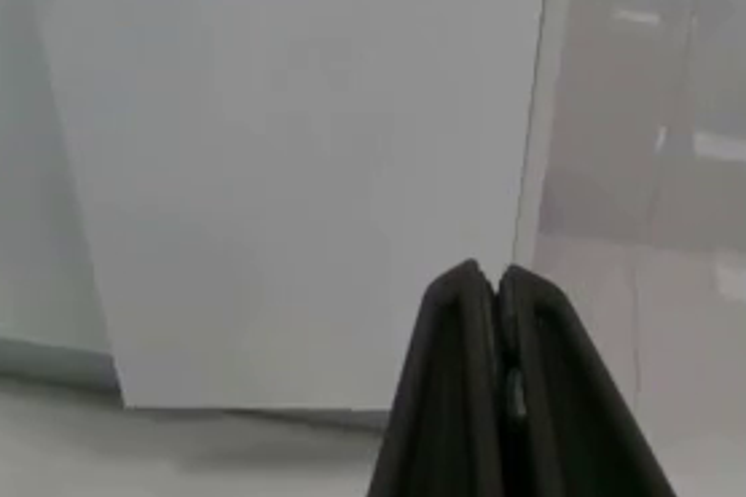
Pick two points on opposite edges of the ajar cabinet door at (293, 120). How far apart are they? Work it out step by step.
True span: about 42.8 cm
Endpoints: (61, 117), (523, 123)
Apparent span = sqrt((523 - 61)^2 + (123 - 117)^2) = 462 px
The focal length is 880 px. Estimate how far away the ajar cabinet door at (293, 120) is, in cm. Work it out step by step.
Distance = focal length * true span / apparent span = 880 * 42.8 / 462 = 81.5 cm
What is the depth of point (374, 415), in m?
1.01
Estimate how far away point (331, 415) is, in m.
1.03
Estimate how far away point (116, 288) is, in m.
0.92
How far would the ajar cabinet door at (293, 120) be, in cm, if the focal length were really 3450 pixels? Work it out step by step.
Distance = focal length * true span / apparent span = 3450 * 42.8 / 462 = 319.6 cm
